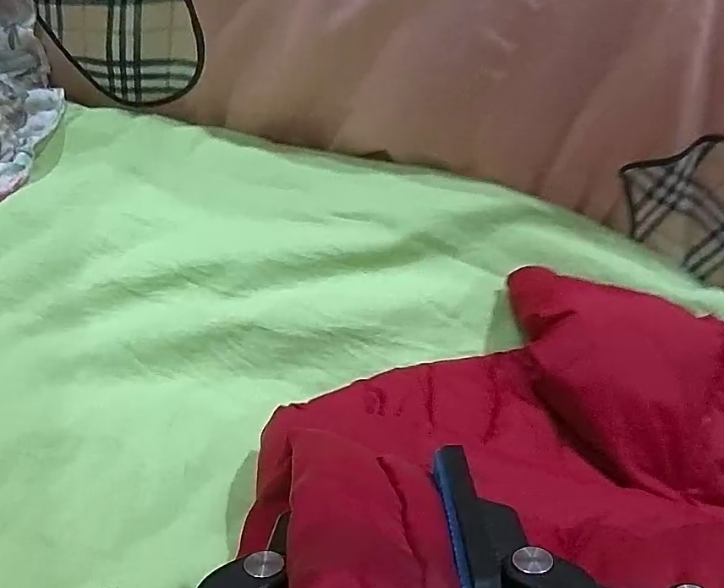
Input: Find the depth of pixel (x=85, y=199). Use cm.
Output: Estimated at 30.9 cm.
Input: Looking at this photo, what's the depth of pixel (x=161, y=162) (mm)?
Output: The camera is 332 mm from pixel (x=161, y=162).
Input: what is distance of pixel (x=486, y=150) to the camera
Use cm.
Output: Estimated at 33.6 cm.
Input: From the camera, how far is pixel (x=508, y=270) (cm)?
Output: 33.4 cm from the camera.
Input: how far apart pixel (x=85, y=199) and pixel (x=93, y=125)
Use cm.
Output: The distance is about 7.0 cm.
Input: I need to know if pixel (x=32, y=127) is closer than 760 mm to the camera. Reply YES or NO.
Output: YES
